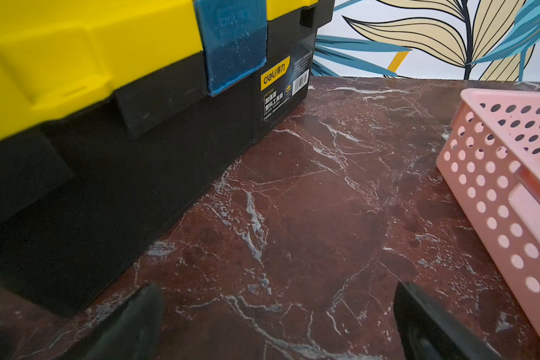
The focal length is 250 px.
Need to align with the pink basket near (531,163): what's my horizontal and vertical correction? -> 16.8cm right and 1.0cm up
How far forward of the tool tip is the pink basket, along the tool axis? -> About 7.9cm
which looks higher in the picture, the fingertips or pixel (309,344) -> The fingertips
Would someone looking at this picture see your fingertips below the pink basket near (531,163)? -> Yes
